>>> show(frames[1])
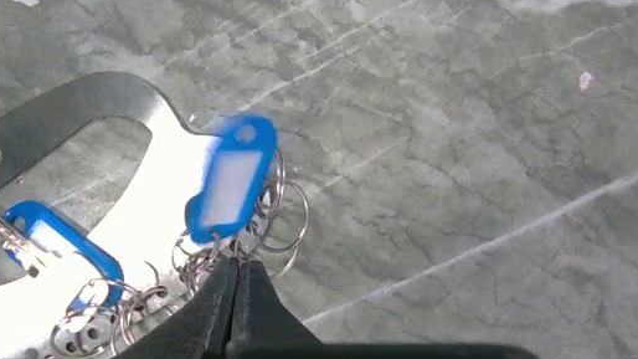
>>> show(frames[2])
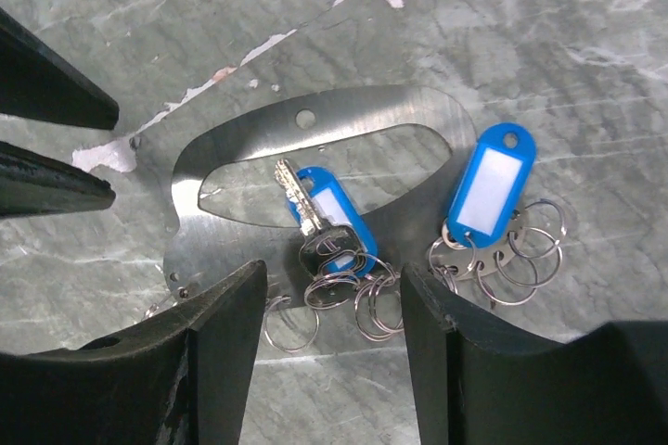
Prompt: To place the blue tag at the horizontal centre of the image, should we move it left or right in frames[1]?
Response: right

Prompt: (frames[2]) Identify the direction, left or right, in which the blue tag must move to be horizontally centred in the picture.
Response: left

